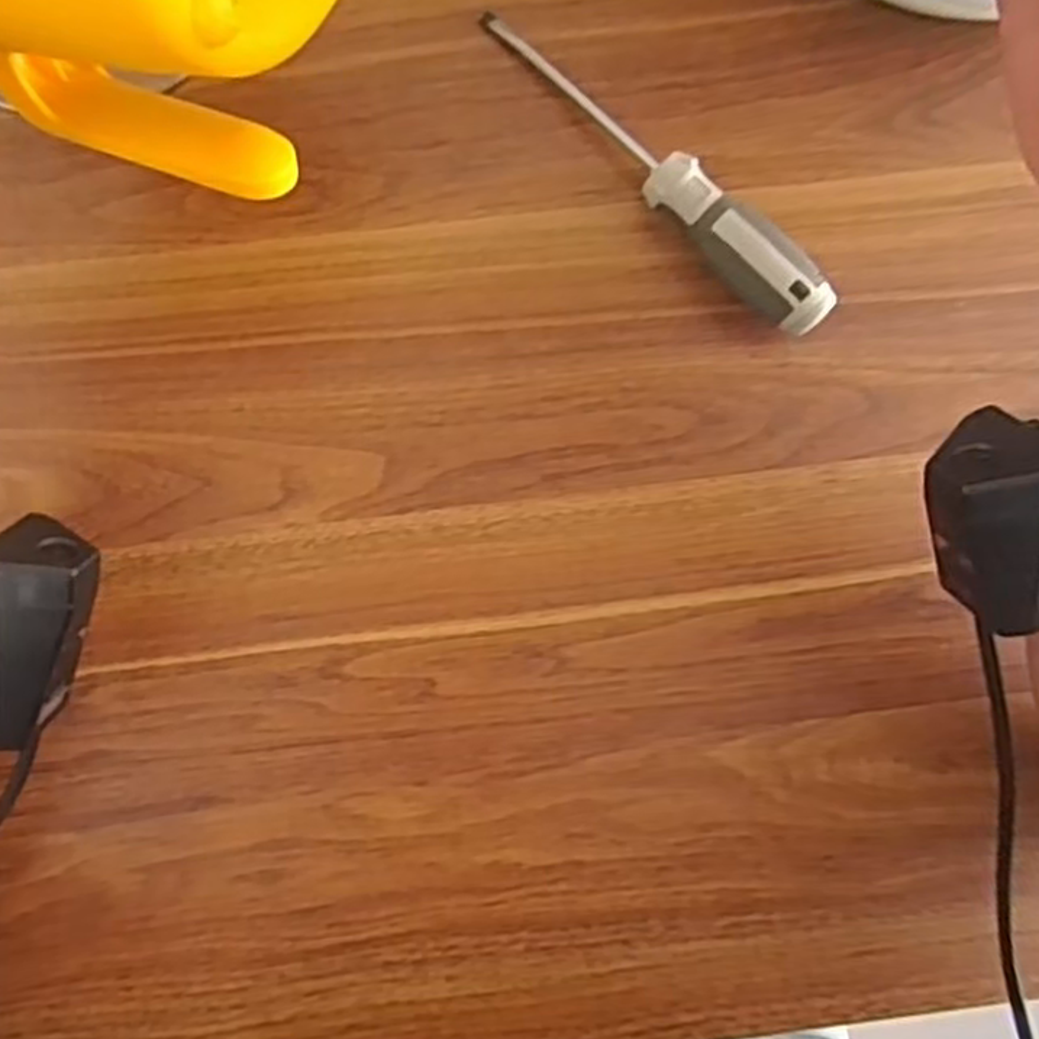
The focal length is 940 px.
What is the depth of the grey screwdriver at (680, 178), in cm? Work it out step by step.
Edge pixels: (492, 14), (822, 324)
Real size across the line of sight ≈ 18.4 cm
Size in pixels = √((822 − 492)² + (324 − 14)²) = 453 px
Depth = focal length × real size / size in pixels = 940 × 18.4 / 453 = 38.2 cm
